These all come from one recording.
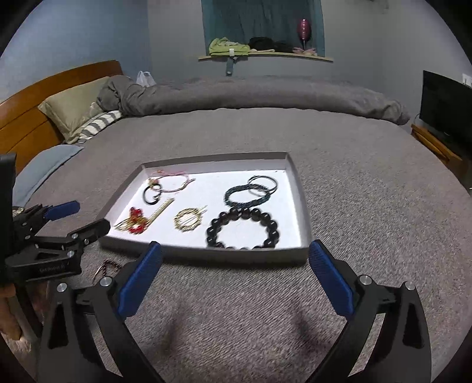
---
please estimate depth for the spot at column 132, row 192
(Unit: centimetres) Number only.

31

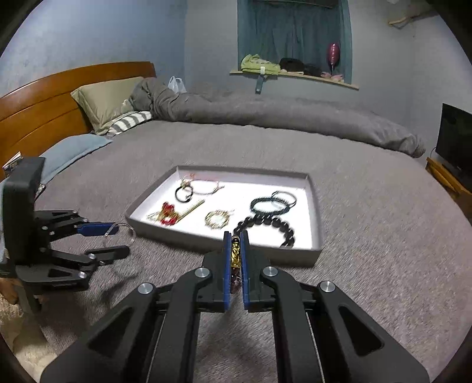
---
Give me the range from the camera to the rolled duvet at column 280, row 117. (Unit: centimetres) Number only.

74

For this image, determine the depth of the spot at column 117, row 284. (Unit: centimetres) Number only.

18

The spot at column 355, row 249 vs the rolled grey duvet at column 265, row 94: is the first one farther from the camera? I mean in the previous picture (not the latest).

no

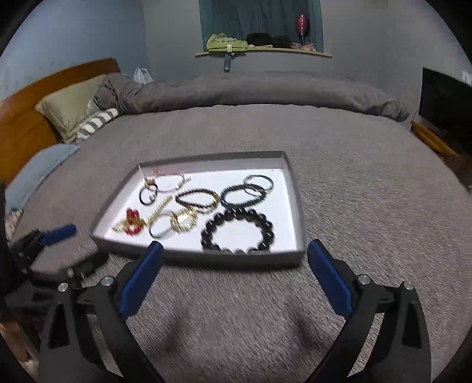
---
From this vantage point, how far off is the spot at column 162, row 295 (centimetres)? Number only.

16

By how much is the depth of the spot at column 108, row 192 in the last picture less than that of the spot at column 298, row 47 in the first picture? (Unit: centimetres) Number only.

144

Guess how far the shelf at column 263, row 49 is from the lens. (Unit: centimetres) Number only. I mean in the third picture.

155

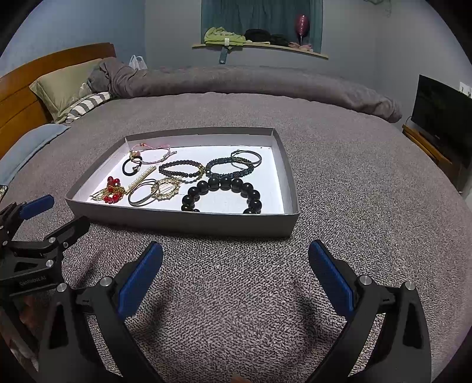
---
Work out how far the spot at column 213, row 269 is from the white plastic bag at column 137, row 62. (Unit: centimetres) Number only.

225

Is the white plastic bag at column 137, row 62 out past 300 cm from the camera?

no

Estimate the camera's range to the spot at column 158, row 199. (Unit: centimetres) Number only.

21

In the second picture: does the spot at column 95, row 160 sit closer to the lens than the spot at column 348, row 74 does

yes

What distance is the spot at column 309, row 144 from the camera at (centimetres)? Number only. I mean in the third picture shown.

38

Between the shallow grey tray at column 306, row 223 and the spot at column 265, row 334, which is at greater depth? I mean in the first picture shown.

shallow grey tray at column 306, row 223

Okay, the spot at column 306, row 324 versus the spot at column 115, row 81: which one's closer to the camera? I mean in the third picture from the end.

spot at column 306, row 324

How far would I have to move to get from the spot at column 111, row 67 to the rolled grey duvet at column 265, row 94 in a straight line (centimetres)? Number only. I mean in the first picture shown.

154

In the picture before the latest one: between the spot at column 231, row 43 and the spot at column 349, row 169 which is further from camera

spot at column 231, row 43

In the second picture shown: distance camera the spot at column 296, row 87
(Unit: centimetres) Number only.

179

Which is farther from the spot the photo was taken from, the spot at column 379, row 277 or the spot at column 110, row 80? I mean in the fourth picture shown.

spot at column 110, row 80

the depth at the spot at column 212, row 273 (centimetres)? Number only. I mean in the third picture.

18

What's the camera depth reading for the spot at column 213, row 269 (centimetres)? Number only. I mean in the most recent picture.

14

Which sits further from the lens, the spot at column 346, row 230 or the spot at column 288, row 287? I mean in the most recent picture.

spot at column 346, row 230

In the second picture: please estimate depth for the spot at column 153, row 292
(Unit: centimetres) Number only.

6

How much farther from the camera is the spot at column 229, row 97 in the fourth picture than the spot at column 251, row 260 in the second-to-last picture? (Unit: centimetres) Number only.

44

